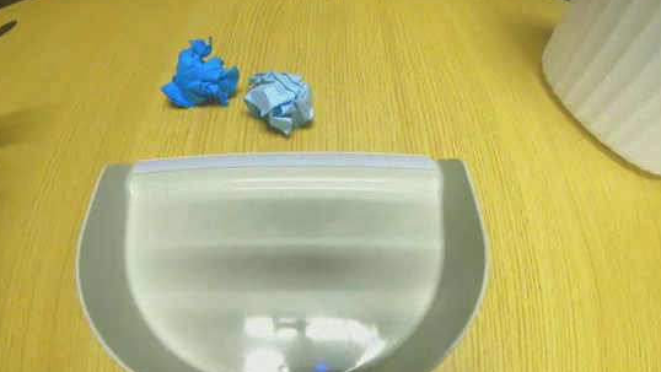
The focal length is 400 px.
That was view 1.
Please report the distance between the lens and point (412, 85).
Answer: 27.9 centimeters.
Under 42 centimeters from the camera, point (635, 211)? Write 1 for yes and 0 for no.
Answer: 1
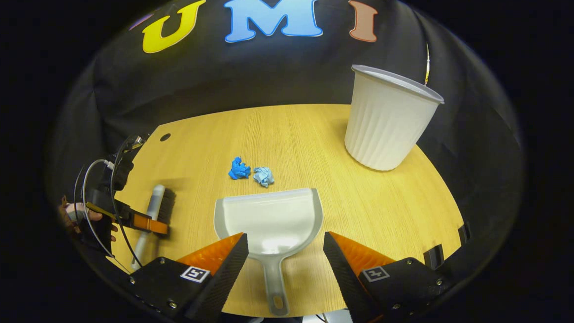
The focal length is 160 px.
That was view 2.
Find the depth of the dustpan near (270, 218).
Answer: 26.5 centimeters.
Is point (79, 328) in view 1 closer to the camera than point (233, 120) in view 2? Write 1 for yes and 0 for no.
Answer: 1
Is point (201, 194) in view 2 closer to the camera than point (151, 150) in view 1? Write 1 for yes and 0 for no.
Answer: 0
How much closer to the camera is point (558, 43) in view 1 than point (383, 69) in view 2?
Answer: 20.1 centimeters.
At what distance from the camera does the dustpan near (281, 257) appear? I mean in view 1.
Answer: 18.2 centimeters.
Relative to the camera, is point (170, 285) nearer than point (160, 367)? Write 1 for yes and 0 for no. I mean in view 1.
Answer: 0
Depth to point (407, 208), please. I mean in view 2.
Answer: 26.0 centimeters.
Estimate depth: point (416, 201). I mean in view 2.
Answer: 26.9 centimeters.
